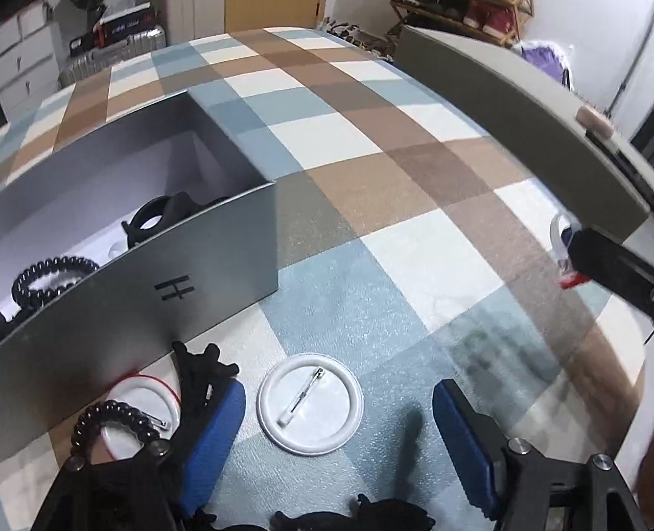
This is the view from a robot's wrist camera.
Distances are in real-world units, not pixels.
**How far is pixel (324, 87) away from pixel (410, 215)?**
7.2 inches

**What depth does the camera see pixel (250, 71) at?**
11.5 inches

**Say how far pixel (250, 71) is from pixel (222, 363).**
12.3 inches

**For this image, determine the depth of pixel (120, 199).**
5.9 inches

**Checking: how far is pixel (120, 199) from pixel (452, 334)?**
7.6 inches

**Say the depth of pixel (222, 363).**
4.6 inches

